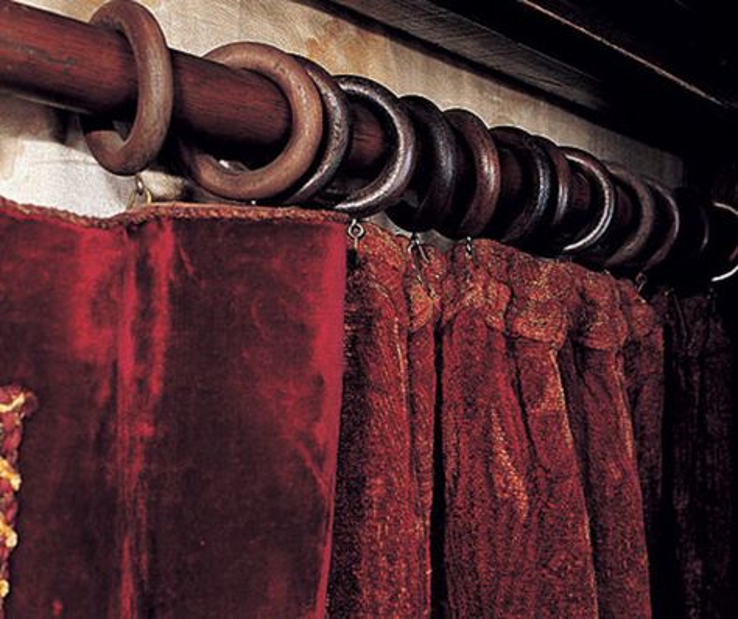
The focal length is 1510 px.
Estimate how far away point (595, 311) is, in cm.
102.9
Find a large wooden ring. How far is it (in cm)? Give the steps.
Pixel: (295, 143)
Edge pixels: (238, 199), (288, 55)
Size in pixels = √((288 − 238)² + (199 − 55)²) = 152 px
Real size ≈ 8.2 cm
Depth = focal length × real size / size in pixels = 1510 × 8.2 / 152 = 81.5 cm
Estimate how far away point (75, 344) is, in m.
0.758
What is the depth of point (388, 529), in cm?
85.5
